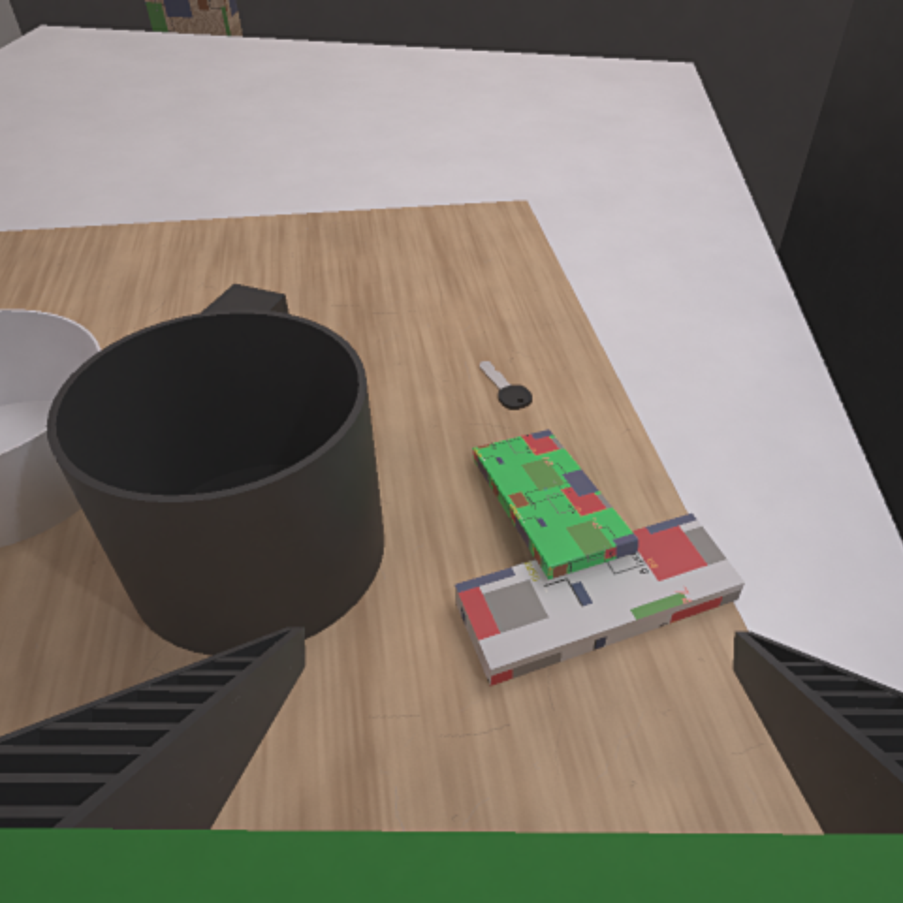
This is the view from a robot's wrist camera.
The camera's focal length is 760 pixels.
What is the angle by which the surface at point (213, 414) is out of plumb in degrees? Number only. 0
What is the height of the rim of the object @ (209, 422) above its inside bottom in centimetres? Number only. 9.6
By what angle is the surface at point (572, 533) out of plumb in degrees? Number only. 81
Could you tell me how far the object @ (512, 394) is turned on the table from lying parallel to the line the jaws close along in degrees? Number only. 58
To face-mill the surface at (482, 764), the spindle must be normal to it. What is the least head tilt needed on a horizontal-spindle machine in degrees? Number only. 90
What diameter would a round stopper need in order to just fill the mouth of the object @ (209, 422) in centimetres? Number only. 11.4
